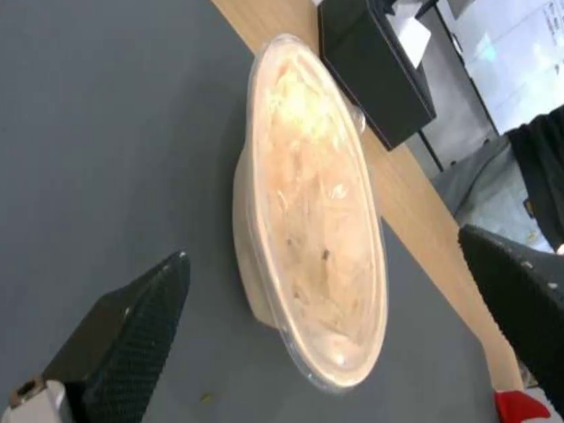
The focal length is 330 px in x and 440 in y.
line length the bowl at 310,216 to point 483,90:
285.6cm.
Euclidean distance point 77,81 to point 120,246:
8.1cm.
point 143,380 z-depth:
9.0cm.
the bowl at 310,216 depth:
29.2cm.
camera range to point 120,246:
18.9cm.
point 483,90 depth estimate:
254.9cm.
camera range to point 77,81:
20.2cm.
point 143,380 to point 205,71 straight line:
23.9cm.
